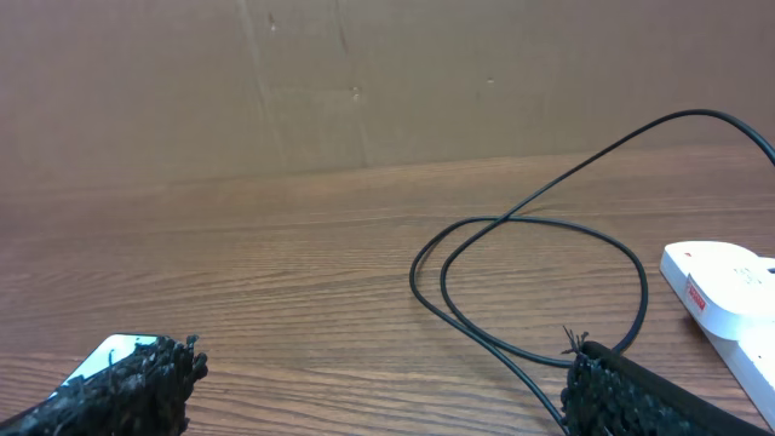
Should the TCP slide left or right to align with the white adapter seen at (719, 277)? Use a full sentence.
The lateral correction needed for the white adapter seen at (719, 277) is to the right.
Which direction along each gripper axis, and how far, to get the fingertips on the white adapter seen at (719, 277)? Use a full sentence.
The gripper should go 22.1 cm right, 7.2 cm down and 14.7 cm forward.
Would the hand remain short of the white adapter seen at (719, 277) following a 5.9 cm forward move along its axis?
Yep
